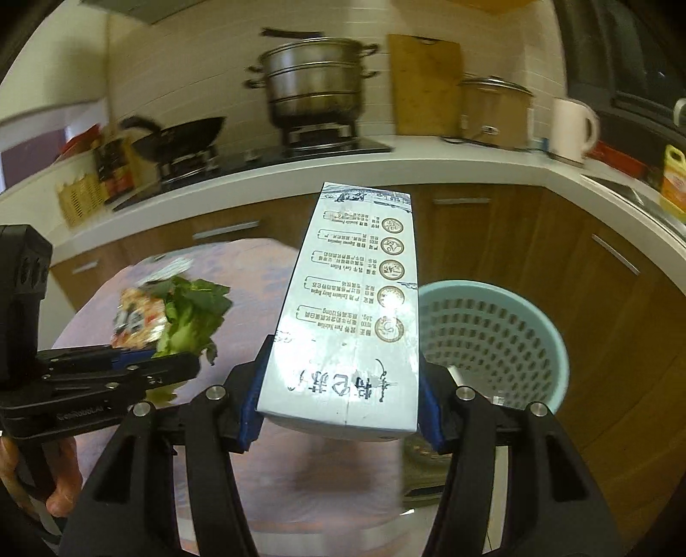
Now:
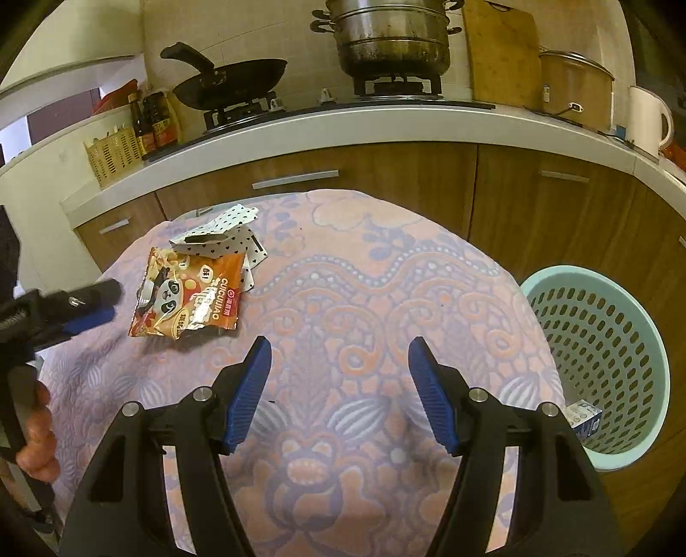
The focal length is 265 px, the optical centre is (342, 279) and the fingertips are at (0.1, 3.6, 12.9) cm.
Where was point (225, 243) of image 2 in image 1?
[172, 285]
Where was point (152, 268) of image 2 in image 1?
[124, 303]
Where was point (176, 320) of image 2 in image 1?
[142, 336]
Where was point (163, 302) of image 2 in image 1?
[133, 325]
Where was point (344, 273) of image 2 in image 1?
[248, 303]
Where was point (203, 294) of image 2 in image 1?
[159, 320]
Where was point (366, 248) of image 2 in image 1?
[265, 284]
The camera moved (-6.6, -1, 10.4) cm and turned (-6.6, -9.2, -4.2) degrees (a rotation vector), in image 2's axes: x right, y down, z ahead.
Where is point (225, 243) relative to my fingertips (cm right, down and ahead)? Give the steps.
Same point in image 1: (172, 285)
Lens distortion: too large to triangulate
Depth by eye ≈ 21.5 cm
Right of the camera ≈ -10.2 cm
Down from the camera ≈ -3.2 cm
From the fingertips = (right, down, depth) - fingertips = (-10.2, -3.2, 21.5) - (0.1, 3.6, 12.9) = (-10.3, -6.8, 8.6) cm
Between the fingers? no
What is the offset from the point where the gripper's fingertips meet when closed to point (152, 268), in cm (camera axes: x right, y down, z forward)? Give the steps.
Same point in image 1: (124, 303)
Lens distortion: too large to triangulate
Depth by eye ≈ 19.0 cm
Right of the camera ≈ -16.8 cm
Down from the camera ≈ -1.0 cm
From the fingertips = (right, down, depth) - fingertips = (-16.8, -1.0, 19.0) - (0.1, 3.6, 12.9) = (-16.9, -4.6, 6.1) cm
Between the fingers? no
